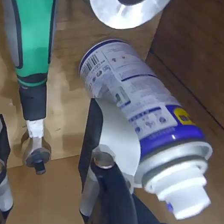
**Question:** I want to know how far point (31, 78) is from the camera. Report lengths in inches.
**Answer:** 4.8in.

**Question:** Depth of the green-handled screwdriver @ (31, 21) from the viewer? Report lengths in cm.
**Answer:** 9.8cm.

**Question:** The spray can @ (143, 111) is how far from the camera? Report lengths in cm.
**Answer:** 11.6cm.

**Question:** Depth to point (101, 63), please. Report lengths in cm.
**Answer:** 14.4cm.

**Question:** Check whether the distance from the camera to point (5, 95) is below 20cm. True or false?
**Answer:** True.

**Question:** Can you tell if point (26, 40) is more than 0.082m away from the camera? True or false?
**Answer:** True.

